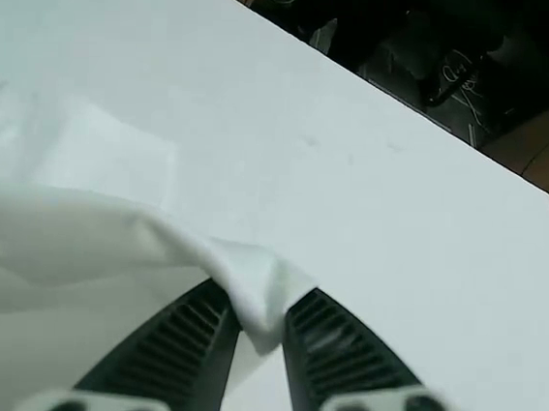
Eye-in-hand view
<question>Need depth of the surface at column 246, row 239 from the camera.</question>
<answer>30.9 cm.</answer>
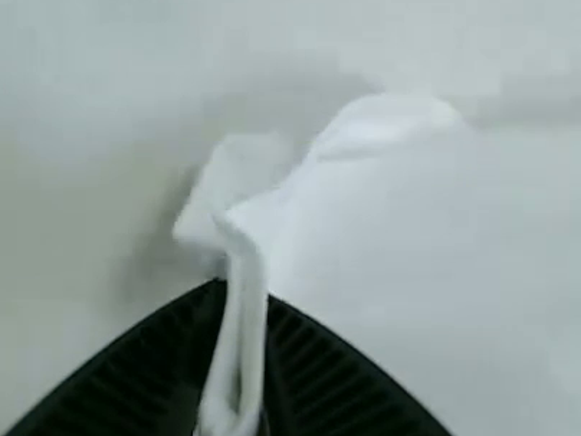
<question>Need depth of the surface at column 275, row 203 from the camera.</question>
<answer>15.0 cm.</answer>
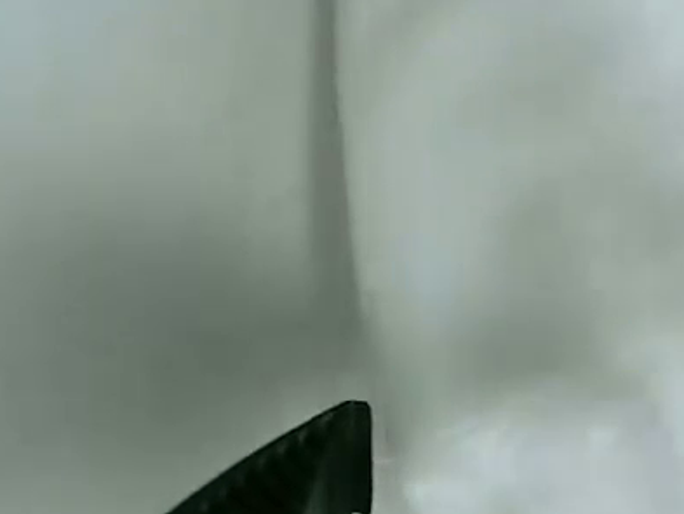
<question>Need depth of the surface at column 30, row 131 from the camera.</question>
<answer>14.9 cm.</answer>
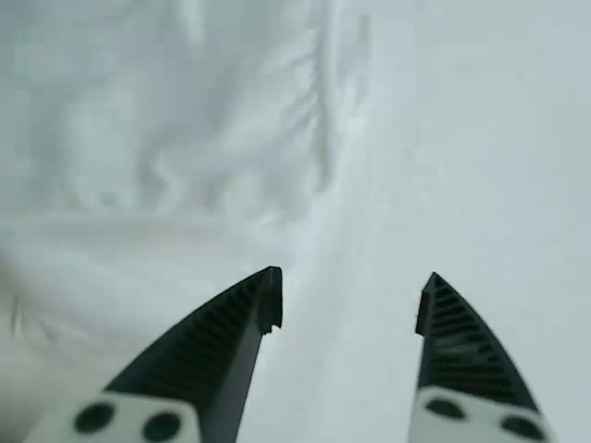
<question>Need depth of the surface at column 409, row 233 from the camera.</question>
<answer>23.2 cm.</answer>
